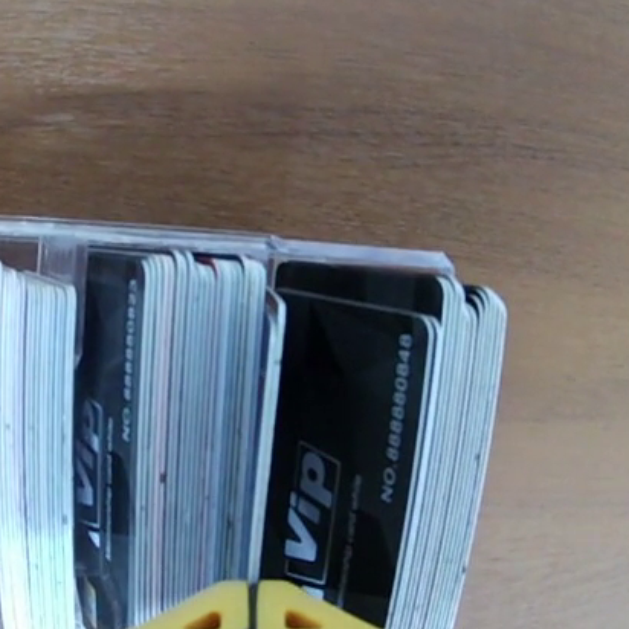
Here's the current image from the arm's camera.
1. What's the horizontal offset of the credit cards at (344, 452) from the tool tip in this view?
right by 1.0 centimeters
2. What's the along-axis gap between the gripper tips and the credit cards at (344, 452)?
2.4 centimeters
3. If I want the jaws centered on the credit cards at (344, 452) vertically in the wrist view, how far up or down do I go?
up by 0.6 centimeters
